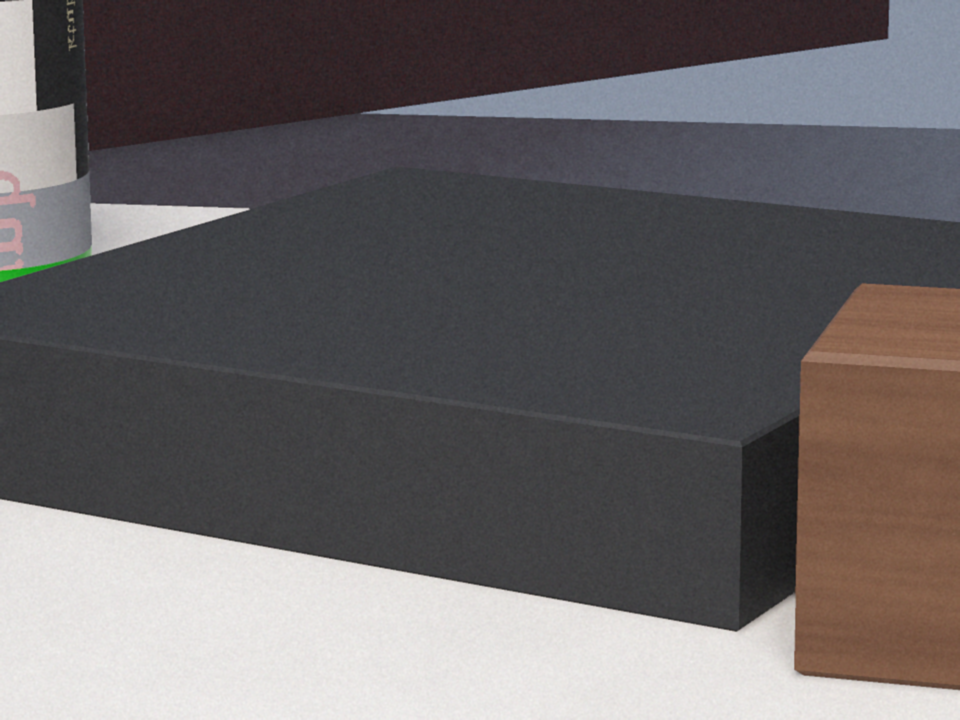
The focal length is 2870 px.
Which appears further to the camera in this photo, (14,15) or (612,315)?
(14,15)

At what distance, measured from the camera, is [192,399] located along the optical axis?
571 mm

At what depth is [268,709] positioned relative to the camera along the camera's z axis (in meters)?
0.484

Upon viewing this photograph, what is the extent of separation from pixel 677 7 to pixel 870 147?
1.017 m

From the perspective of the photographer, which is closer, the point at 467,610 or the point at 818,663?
the point at 818,663

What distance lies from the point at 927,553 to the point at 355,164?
4.386 meters

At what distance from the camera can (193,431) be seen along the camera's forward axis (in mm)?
573

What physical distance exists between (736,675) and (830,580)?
0.024 m

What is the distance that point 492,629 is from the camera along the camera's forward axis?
52.2 cm

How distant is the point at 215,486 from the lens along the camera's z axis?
0.573m

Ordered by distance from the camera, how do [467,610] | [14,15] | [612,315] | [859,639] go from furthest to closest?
[14,15], [612,315], [467,610], [859,639]

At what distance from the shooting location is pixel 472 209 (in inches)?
28.51

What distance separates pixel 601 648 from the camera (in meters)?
0.512

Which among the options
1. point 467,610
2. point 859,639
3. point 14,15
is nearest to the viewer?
point 859,639

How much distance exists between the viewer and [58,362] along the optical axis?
1.925ft

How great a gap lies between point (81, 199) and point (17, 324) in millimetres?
174

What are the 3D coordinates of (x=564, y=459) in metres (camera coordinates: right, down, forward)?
(0.016, 0.018, 0.530)

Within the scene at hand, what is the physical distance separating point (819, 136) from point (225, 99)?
1.067 m

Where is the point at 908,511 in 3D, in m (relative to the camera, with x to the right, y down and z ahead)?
(0.072, 0.026, 0.484)

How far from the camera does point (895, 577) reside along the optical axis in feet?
1.600

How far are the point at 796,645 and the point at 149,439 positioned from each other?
0.151 meters

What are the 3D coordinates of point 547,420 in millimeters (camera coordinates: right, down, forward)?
(12, 11, 530)
